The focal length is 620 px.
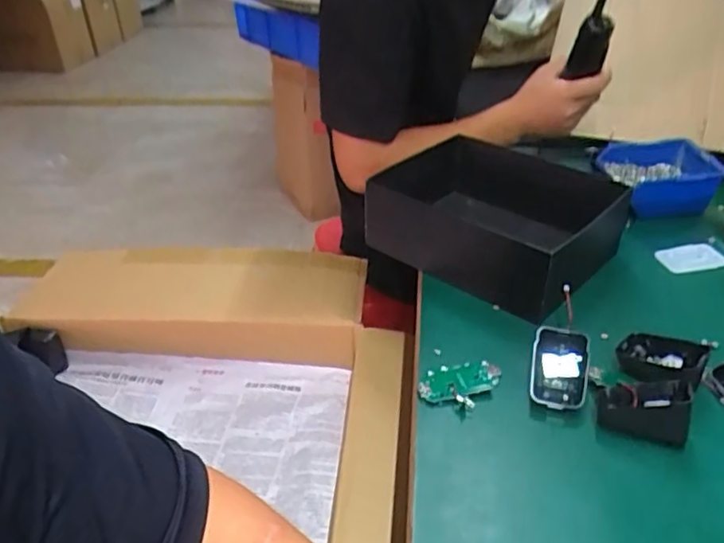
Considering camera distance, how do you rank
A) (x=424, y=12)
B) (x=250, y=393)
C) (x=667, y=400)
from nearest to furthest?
1. (x=667, y=400)
2. (x=424, y=12)
3. (x=250, y=393)

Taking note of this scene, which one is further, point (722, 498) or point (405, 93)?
point (405, 93)

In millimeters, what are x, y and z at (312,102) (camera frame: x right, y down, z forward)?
(-115, -395, 1451)

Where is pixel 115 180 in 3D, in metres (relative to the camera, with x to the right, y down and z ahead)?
(-0.771, -0.285, 1.937)

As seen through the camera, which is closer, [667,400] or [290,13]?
[667,400]

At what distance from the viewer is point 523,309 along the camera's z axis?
0.612m

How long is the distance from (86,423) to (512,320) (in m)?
0.422

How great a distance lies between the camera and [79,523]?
28.3cm

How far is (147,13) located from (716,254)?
2496 mm

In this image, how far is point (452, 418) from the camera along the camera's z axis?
20.41 inches

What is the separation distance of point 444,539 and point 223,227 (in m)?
1.504

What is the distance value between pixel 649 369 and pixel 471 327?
0.526 feet

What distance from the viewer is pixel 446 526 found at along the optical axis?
439mm

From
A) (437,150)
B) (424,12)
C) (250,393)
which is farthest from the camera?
(250,393)

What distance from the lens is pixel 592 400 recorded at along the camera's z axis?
0.513 m

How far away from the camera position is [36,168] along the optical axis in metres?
1.947

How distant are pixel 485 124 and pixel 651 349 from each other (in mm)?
397

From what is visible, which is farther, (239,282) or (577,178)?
(239,282)

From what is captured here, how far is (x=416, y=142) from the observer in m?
0.786

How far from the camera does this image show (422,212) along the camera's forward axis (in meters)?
0.628

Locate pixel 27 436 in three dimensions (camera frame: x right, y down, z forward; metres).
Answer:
(-0.146, 0.072, 0.271)

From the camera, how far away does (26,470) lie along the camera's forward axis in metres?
0.267

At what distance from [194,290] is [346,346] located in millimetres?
231
